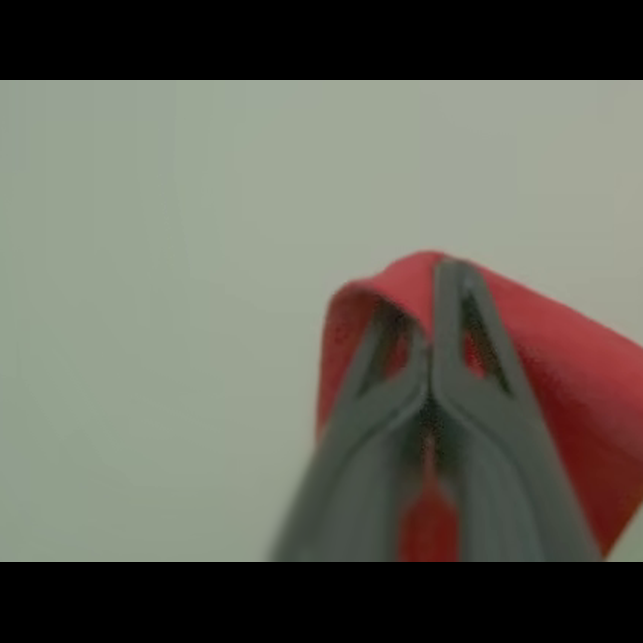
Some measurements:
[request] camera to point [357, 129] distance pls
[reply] 39.0 cm
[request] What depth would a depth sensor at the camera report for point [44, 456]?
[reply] 37.0 cm
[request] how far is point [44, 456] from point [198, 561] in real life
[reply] 8.8 cm
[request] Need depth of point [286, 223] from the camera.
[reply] 38.6 cm
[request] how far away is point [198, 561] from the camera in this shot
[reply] 38.7 cm
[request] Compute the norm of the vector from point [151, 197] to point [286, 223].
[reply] 6.7 cm
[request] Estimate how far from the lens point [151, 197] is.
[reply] 36.9 cm
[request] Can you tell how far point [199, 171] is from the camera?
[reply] 37.4 cm
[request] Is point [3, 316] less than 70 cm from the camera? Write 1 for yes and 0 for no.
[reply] 1
